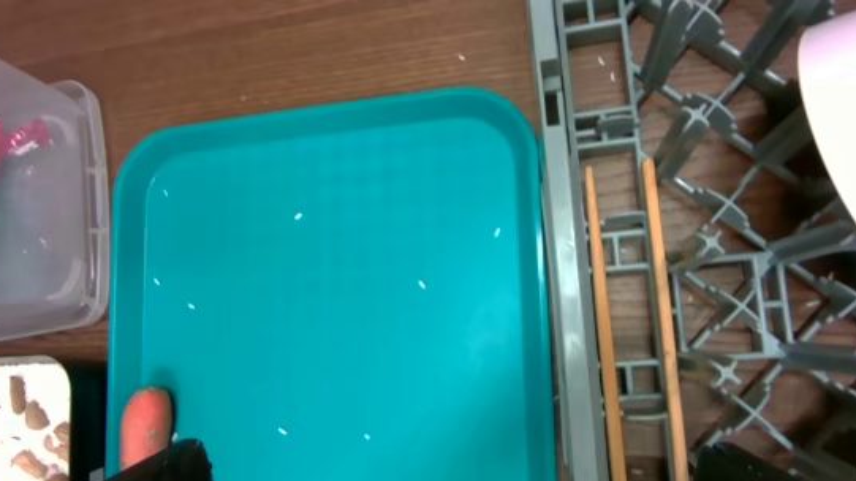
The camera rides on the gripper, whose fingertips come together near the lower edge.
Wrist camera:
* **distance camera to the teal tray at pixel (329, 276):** 33.5 cm
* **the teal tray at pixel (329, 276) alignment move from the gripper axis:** left 8.3 cm, then down 6.4 cm
